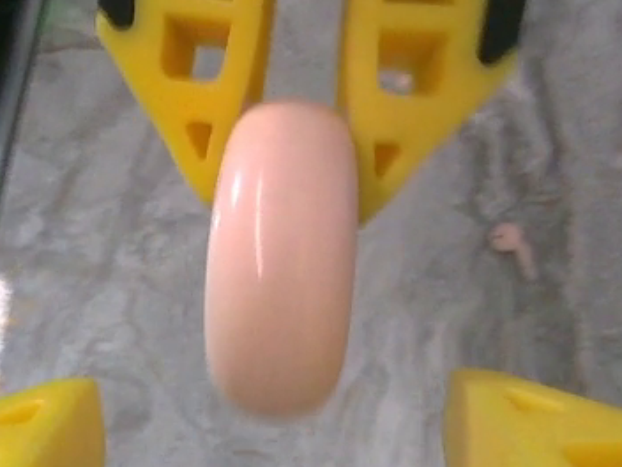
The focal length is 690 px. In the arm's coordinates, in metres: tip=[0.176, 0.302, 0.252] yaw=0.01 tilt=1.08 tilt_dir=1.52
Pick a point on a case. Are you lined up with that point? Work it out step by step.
Case: at (281, 260)
Spot straight below the gripper: (273, 407)
Offset right in the image ~ -0.001 m
Offset up in the image ~ 0.012 m
Image right, in the arm's axes = (cos(yaw), sin(yaw)) = (cos(0.01), sin(0.01)) = (1.000, 0.010)
Image up, in the arm's axes = (-sin(yaw), cos(yaw)) = (-0.010, 1.000)
Move = offset right * image right + offset up * image up = -0.001 * (1.000, 0.010) + 0.012 * (-0.010, 1.000) = (-0.001, 0.012) m
New position = tip + move = (0.176, 0.302) + (-0.001, 0.012) = (0.175, 0.314) m
Distance to move = sqrt((-0.001)**2 + 0.012**2) = 0.012 m
Lined up (within 0.02 m)? 0.012 < 0.02, so yes
